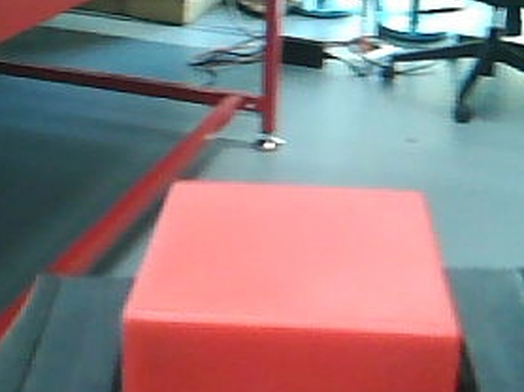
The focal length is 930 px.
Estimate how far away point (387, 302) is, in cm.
8.8
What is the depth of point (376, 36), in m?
3.528
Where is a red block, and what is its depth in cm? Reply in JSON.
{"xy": [291, 351], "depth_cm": 8.4}
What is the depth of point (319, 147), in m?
2.531
